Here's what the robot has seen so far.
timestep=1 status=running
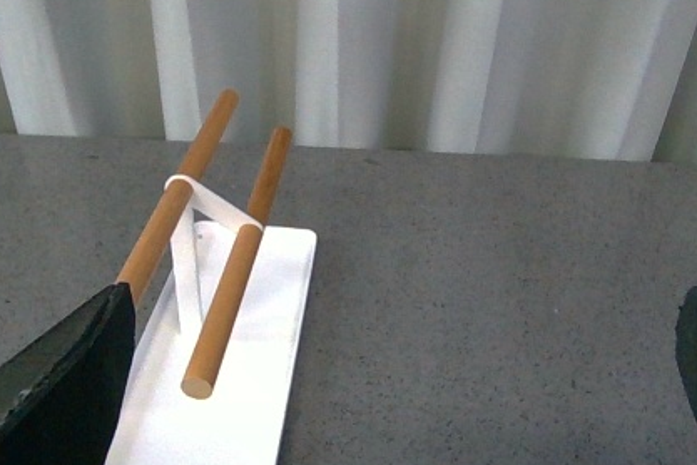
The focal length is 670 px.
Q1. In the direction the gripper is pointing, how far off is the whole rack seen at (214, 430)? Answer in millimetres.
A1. 192 mm

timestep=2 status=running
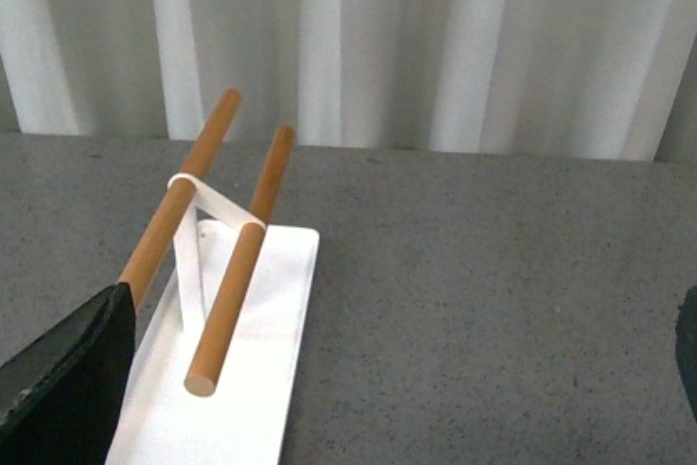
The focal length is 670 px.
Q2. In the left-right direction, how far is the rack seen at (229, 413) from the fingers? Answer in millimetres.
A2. left: 76 mm

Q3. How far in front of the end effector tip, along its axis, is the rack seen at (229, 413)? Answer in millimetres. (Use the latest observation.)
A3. 206 mm

